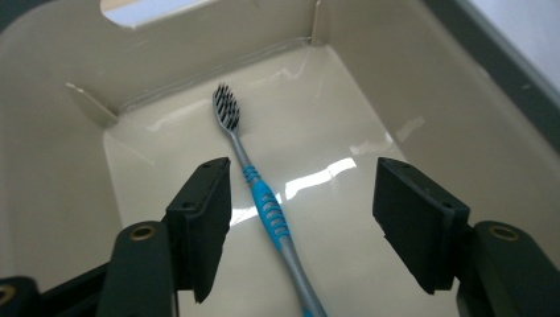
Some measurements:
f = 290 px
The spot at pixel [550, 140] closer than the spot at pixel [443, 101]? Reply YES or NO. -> YES
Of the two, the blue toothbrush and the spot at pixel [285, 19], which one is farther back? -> spot at pixel [285, 19]
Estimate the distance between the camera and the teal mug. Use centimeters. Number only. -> not found
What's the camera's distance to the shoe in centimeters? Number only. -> no shoe visible
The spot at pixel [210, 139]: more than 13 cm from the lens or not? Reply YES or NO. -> YES
